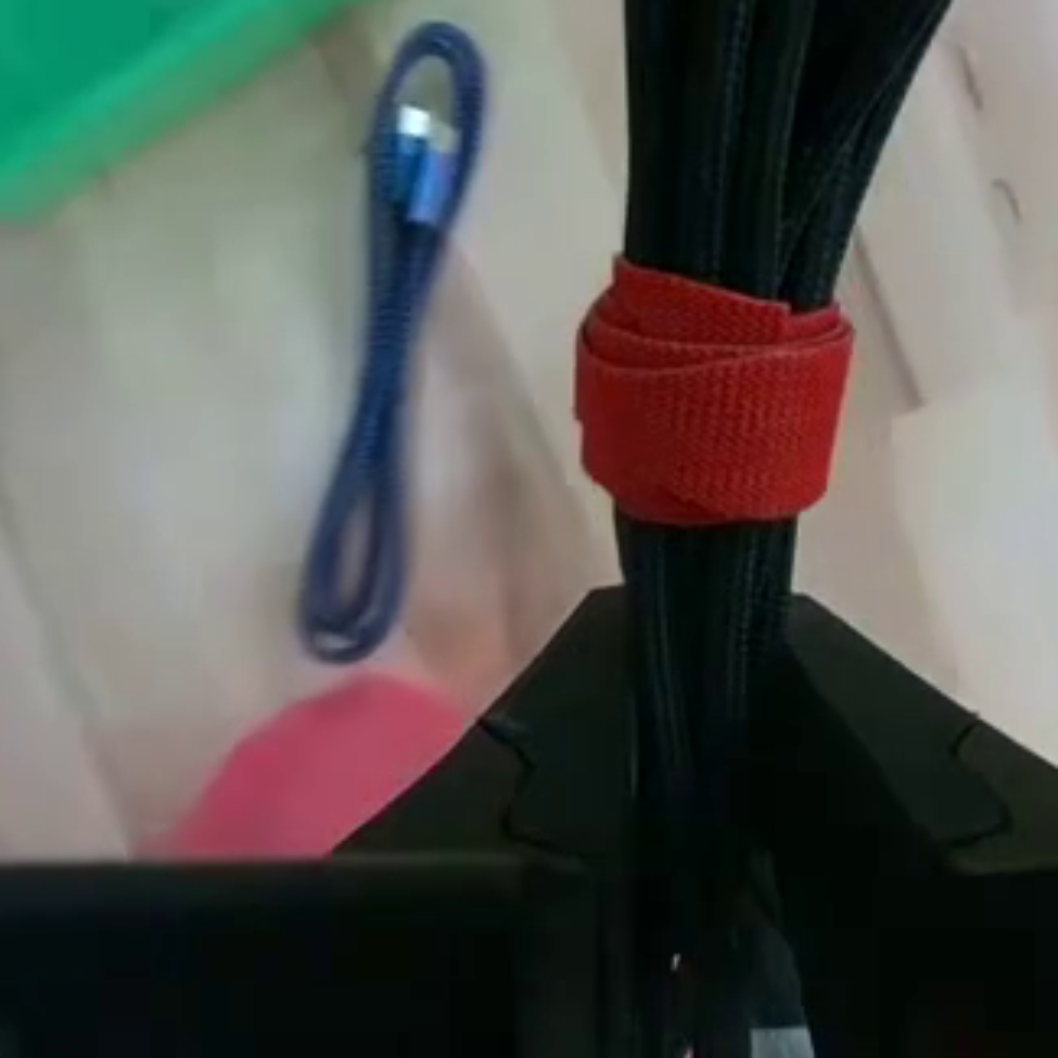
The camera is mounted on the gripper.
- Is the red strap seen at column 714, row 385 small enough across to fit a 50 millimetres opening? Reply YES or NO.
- YES
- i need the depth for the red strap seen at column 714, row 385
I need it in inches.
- 3.2 inches
